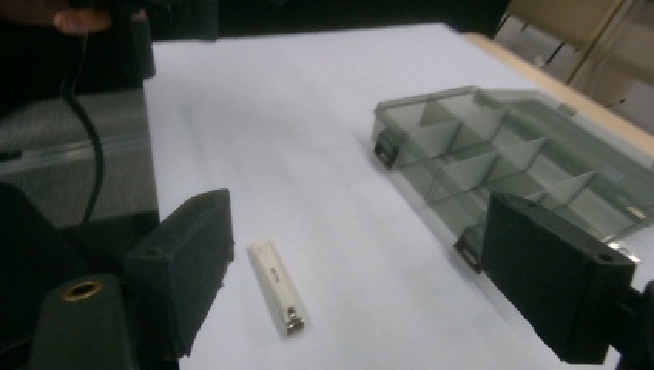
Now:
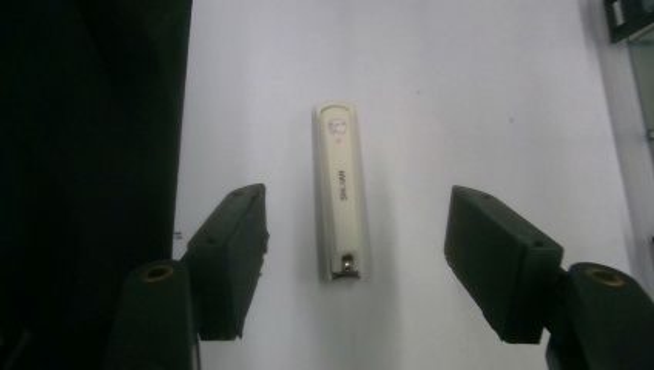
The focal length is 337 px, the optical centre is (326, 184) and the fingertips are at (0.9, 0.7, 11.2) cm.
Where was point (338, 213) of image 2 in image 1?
[277, 288]
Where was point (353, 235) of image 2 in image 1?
[291, 298]
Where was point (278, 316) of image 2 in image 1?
out of view
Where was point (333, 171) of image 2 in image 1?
[267, 269]
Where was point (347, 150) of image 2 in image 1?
[272, 257]
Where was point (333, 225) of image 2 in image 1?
[276, 295]
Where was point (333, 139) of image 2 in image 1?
[262, 255]
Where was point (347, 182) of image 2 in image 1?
[277, 273]
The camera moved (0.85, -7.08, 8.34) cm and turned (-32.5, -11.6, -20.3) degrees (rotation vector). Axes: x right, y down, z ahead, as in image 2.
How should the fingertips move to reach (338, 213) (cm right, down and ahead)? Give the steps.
Same point in image 1: (277, 288)
Lens distortion: small
With the camera's turn undone = (277, 288) rotated by (32.5, 11.6, 20.3) degrees = (348, 84)
Parallax in y = 84 - 213 = -129 px
Pixels from centre = 84 - 184 = -100 px
Depth = (focal length × move down - pixels from centre × move ahead) / parallax = (337 × (-7.08) - (-100) × 8.34) / (-129) = (-2385.96 - (-834)) / (-129) = -1551.96 / (-129) = 12.0 cm
Right of the camera = (x - centre x) × depth / focal length = (338 - 326) × 12.0 / 337 = 0.4 cm
Down from the camera = (y - centre y) × depth / focal length = (213 - 184) × 12.0 / 337 = 1.0 cm
From the fingertips = (right, down, depth) - fingertips = (0.4, 1.0, 12.0) - (0.9, 0.7, 11.2) = (-0.5, 0.3, 0.8) cm
If I closed now, would that point be between the fingertips? maybe
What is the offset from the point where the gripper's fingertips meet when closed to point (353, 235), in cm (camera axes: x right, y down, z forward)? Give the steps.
Same point in image 1: (291, 298)
Lens distortion: small
With the camera's turn undone = (291, 298) rotated by (32.5, 11.6, 20.3) degrees = (357, 98)
Parallax in y = 98 - 235 = -137 px
Pixels from centre = 98 - 184 = -86 px
Depth = (focal length × move down - pixels from centre × move ahead) / parallax = (337 × (-7.08) - (-86) × 8.34) / (-137) = (-2385.96 - (-717.24)) / (-137) = -1668.72 / (-137) = 12.2 cm
Right of the camera = (x - centre x) × depth / focal length = (353 - 326) × 12.2 / 337 = 1.0 cm
Down from the camera = (y - centre y) × depth / focal length = (235 - 184) × 12.2 / 337 = 1.8 cm
From the fingertips = (right, down, depth) - fingertips = (1.0, 1.8, 12.2) - (0.9, 0.7, 11.2) = (0.1, 1.1, 1.0) cm
If I closed now, would that point be between the fingertips? maybe
